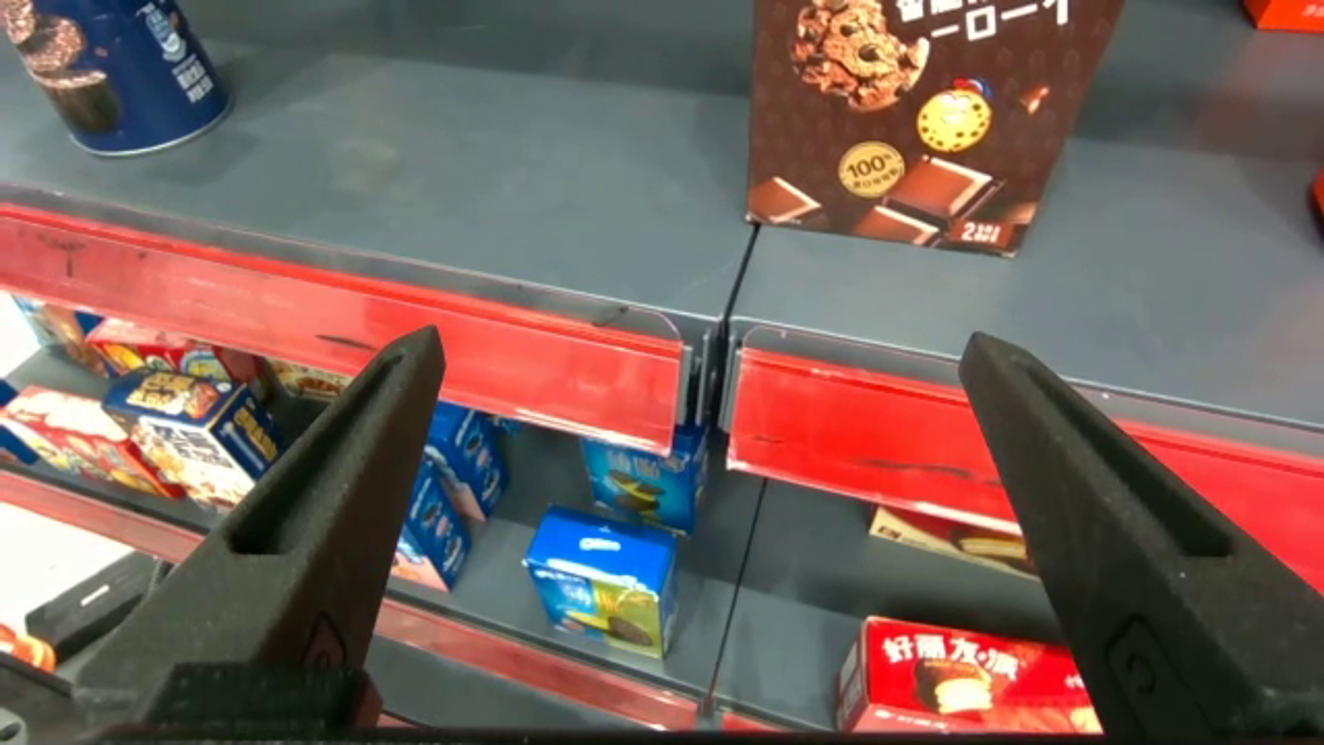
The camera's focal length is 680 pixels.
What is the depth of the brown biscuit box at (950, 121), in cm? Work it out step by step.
Actual size ≈ 9.1 cm
Edges: (754, 113), (1070, 127)
Size in the image = √((1070 − 754)² + (127 − 113)²) = 316 px
Distance = focal length × actual size / size in the image = 680 × 9.1 / 316 = 19.6 cm
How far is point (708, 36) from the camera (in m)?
0.339
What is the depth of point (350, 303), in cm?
25.4
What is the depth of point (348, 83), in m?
0.331
